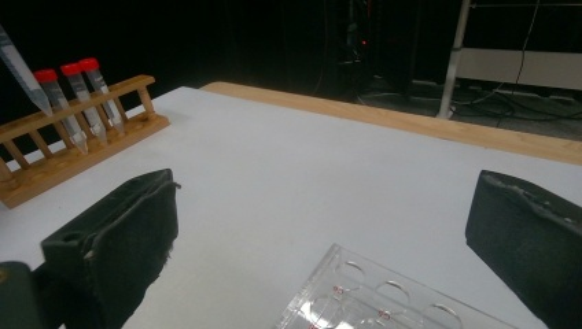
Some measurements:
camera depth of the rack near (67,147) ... 17.4 in
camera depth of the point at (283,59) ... 62.7 in
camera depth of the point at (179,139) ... 18.4 in
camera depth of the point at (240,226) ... 11.8 in
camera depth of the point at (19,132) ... 13.7 in
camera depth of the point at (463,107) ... 68.4 in
